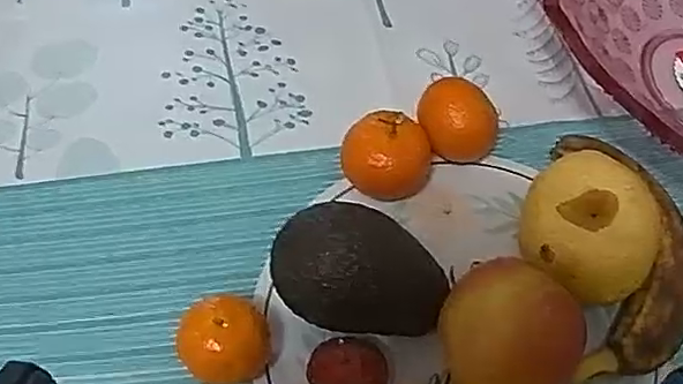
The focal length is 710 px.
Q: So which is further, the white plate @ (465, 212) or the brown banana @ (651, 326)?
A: The white plate.
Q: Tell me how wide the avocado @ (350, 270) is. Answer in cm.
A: Approx. 7.6 centimetres.
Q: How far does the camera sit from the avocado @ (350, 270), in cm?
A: Approx. 29.2 centimetres.
